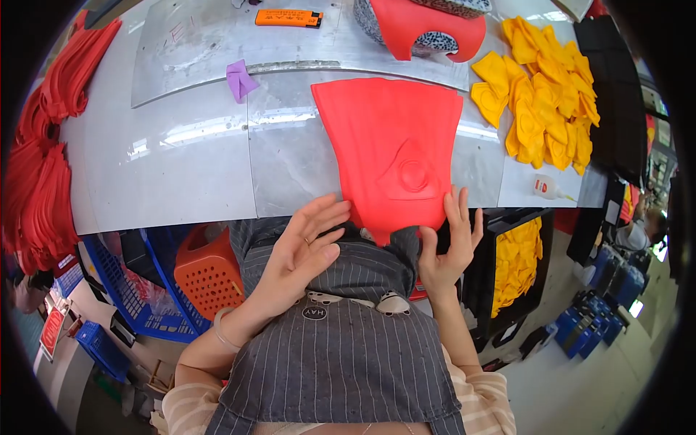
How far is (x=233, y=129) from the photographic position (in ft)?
0.79

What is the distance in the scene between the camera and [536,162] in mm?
300

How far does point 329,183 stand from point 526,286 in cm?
101.3

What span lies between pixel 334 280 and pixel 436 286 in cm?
14.8

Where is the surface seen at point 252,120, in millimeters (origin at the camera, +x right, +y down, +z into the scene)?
(-115, -133, 239)

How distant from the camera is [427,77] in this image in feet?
0.75

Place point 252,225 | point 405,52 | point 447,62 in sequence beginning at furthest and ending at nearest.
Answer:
point 252,225 > point 447,62 > point 405,52

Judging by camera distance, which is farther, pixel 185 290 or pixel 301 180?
pixel 185 290

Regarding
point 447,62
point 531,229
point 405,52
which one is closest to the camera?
point 405,52

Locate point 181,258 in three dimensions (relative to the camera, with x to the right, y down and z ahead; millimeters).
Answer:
(-598, 116, 652)

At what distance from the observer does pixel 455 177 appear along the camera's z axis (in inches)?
11.97

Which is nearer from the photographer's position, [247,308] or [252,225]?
[247,308]

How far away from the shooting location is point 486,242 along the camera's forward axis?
617mm

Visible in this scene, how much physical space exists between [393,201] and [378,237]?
2.54 inches

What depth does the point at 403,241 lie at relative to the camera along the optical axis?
0.39m

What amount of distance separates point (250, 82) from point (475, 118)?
1.046 feet

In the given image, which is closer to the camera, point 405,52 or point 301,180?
point 405,52

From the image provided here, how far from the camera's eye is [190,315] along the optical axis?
31.61 inches

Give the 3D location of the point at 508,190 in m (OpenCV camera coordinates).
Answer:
(0.305, -0.069, 0.331)

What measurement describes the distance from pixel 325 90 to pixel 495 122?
0.851ft

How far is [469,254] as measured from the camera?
265mm

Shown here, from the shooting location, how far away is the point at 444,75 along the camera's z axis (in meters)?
0.23

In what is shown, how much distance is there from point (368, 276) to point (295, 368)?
19.3 cm
